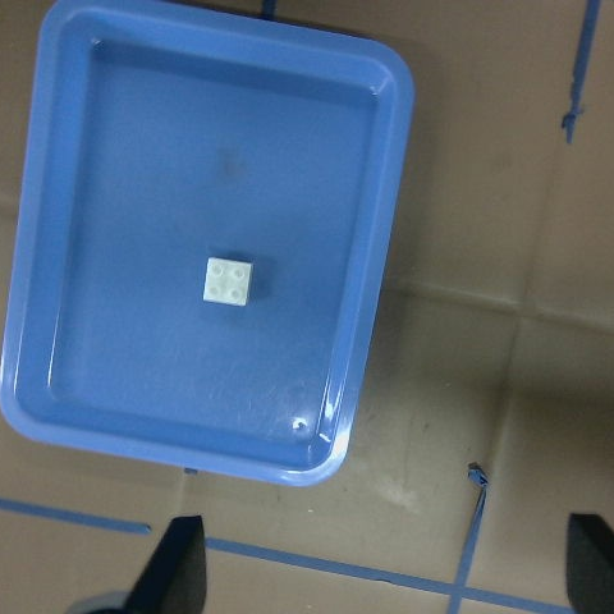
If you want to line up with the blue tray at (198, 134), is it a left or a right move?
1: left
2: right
1
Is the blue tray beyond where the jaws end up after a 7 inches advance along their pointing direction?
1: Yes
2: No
1
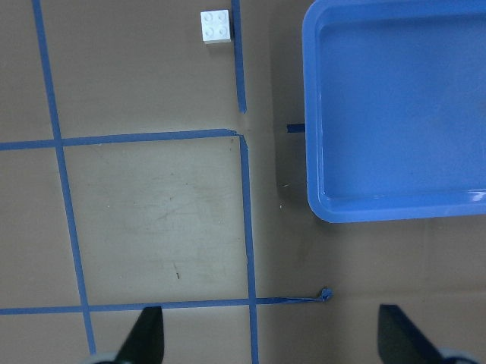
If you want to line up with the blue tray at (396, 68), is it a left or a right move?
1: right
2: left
1
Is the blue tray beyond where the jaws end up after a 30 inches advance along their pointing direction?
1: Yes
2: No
2
